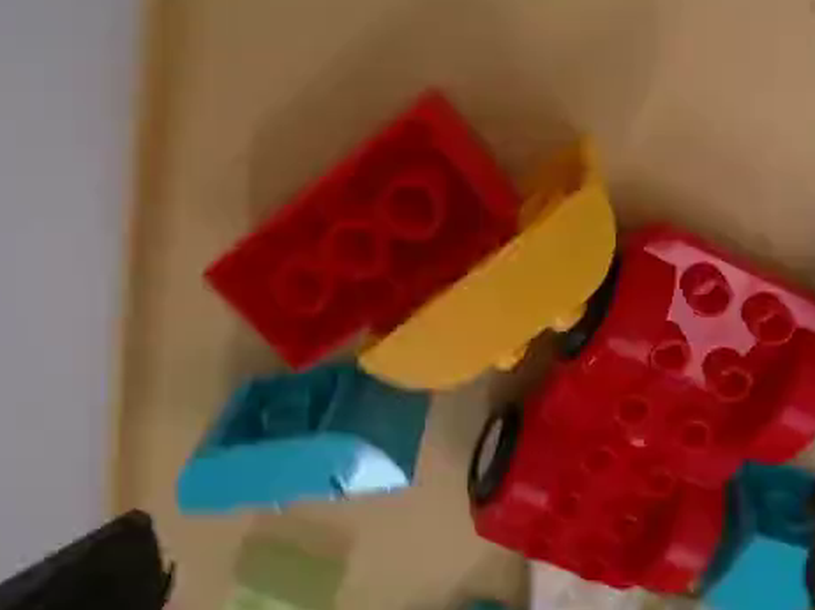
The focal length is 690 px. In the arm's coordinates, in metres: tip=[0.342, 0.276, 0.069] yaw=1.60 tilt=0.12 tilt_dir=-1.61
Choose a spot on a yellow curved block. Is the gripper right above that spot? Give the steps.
Yellow curved block: at (505, 281)
Going straight down, the gripper lands at: (517, 343)
Offset right in the image: about -0.003 m
Offset up in the image: about 0.015 m
Image right, in the arm's axes = (cos(yaw), sin(yaw)) = (cos(1.60), sin(1.60)) = (-0.029, 1.000)
Image up, in the arm's axes = (-sin(yaw), cos(yaw)) = (-1.000, -0.029)
Move = offset right * image right + offset up * image up = -0.003 * (-0.029, 1.000) + 0.015 * (-1.000, -0.029) = (-0.015, -0.003) m
New position = tip + move = (0.342, 0.276) + (-0.015, -0.003) = (0.327, 0.273) m
Distance to move = sqrt((-0.015)^2 + (-0.003)^2) = 0.015 m
Lined up (within 0.02 m)? 0.015 < 0.02, so yes
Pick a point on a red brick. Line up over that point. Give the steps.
Red brick: at (371, 233)
Going straight down, the gripper lands at: (517, 343)
Offset right in the image: about -0.030 m
Offset up in the image: about 0.022 m
Image right, in the arm's axes = (cos(yaw), sin(yaw)) = (cos(1.60), sin(1.60)) = (-0.029, 1.000)
Image up, in the arm's axes = (-sin(yaw), cos(yaw)) = (-1.000, -0.029)
Move = offset right * image right + offset up * image up = -0.030 * (-0.029, 1.000) + 0.022 * (-1.000, -0.029) = (-0.021, -0.031) m
New position = tip + move = (0.342, 0.276) + (-0.021, -0.031) = (0.321, 0.245) m
Distance to move = sqrt((-0.021)^2 + (-0.031)^2) = 0.037 m
Lined up before the move (within 0.02 m)? 0.037 >= 0.02, so no
